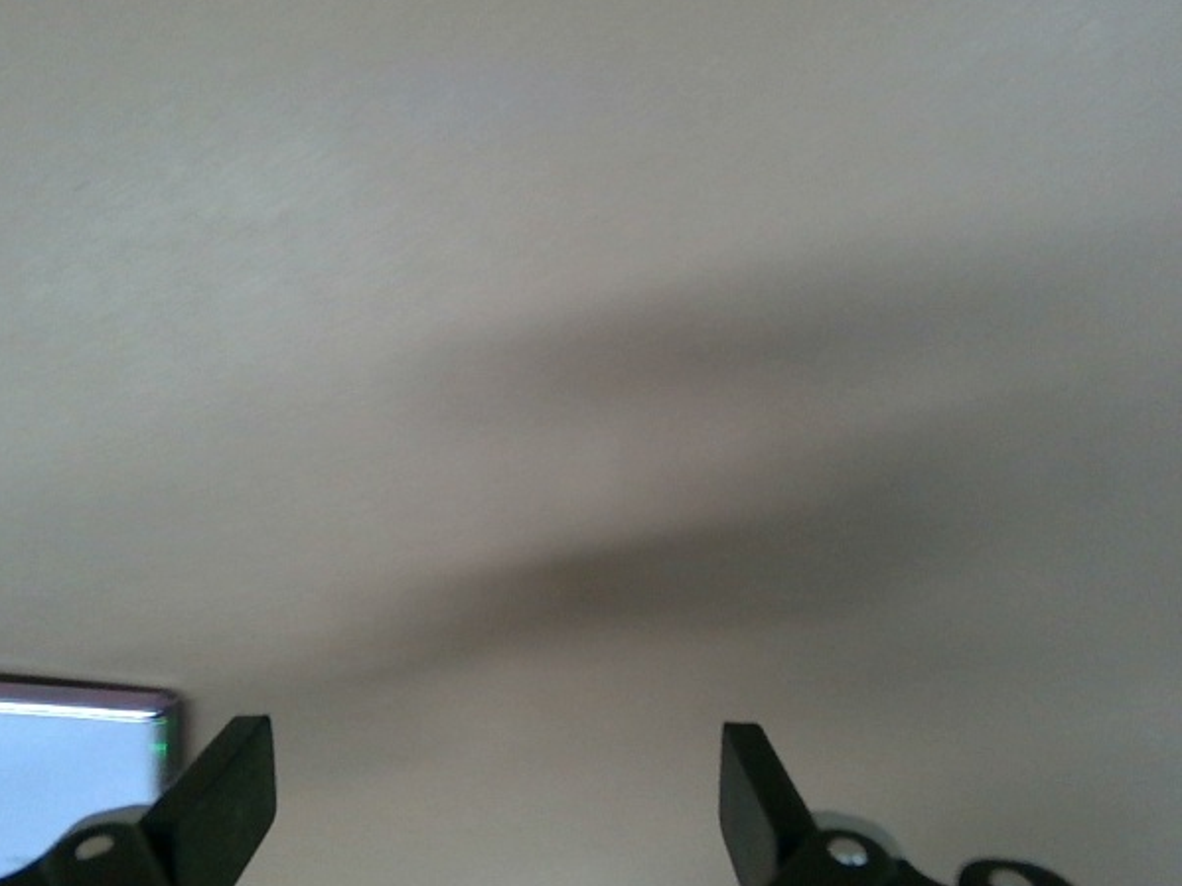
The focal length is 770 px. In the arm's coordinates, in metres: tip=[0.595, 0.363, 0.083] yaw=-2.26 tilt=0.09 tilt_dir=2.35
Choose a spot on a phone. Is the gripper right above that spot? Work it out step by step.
Phone: at (38, 778)
Spot straight below the gripper: (522, 591)
Error right in the image: about -0.161 m
Error up in the image: about -0.060 m
Image right, in the arm's axes = (cos(yaw), sin(yaw)) = (cos(-2.26), sin(-2.26)) = (-0.636, -0.772)
Image up, in the arm's axes = (-sin(yaw), cos(yaw)) = (0.772, -0.636)
Move = error right * image right + error up * image up = -0.161 * (-0.636, -0.772) + (-0.060) * (0.772, -0.636) = (0.056, 0.162) m
Goal = tip + move = (0.595, 0.363) + (0.056, 0.162) = (0.651, 0.525) m
Distance to move = sqrt(0.056^2 + 0.162^2) = 0.171 m
Lined up (within 0.02 m)? 0.171 >= 0.02, so no
